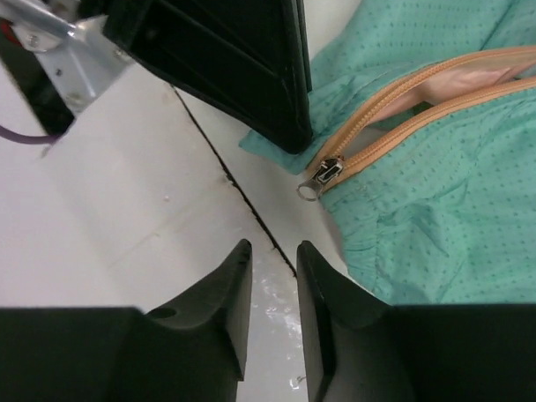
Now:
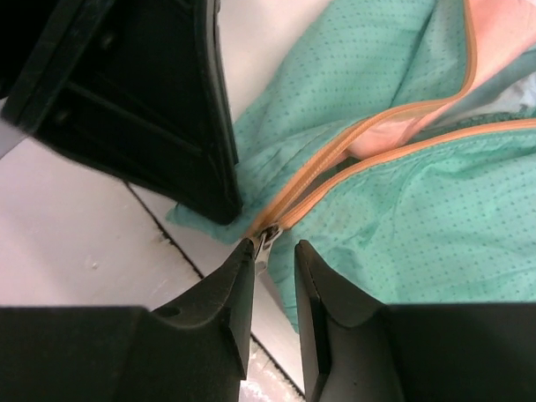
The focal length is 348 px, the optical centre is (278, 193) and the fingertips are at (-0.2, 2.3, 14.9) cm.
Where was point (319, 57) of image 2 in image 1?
out of view
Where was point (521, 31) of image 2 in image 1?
out of view
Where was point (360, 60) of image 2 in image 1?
out of view
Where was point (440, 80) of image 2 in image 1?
out of view
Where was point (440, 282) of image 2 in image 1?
[512, 251]
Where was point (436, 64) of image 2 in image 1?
out of view
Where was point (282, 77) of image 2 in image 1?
[361, 9]
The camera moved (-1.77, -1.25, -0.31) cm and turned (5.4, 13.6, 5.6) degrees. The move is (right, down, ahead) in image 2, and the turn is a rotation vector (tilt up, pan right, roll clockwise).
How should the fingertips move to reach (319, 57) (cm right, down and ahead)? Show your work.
In image 1: out of view, so can't triangulate
Depth by eye ≈ 22.2 cm
Right of the camera = (x − centre x) × depth / focal length = (319 − 278) × 22.2 / 348 = 2.6 cm
Down from the camera = (y − centre y) × depth / focal length = (57 − 193) × 22.2 / 348 = -8.7 cm
From the fingertips = (right, down, depth) − fingertips = (2.6, -8.7, 22.2) − (-0.2, 2.3, 14.9) = (2.8, -11.0, 7.3) cm
Is that point where the fingertips would close? no
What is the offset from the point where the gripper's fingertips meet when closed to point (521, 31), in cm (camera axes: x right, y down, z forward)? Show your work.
In image 1: out of view, so can't triangulate
Depth by eye ≈ 23.2 cm
Right of the camera ≈ 16.4 cm
Down from the camera ≈ -11.0 cm
From the fingertips = (right, down, depth) − fingertips = (16.4, -11.0, 23.2) − (-0.2, 2.3, 14.9) = (16.6, -13.3, 8.3) cm
Is that point where the fingertips would close? no
